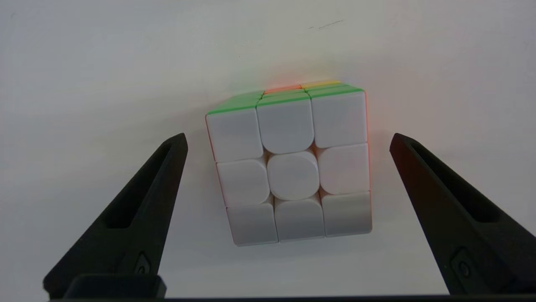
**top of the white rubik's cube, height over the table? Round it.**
6 cm

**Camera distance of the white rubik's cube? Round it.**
10 cm

